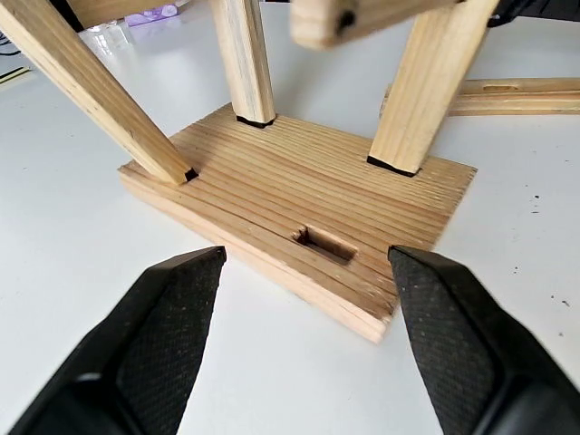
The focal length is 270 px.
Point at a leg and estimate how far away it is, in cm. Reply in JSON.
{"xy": [446, 36], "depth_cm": 13.4}
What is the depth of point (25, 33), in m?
0.13
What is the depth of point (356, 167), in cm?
20.1
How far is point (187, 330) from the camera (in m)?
0.07
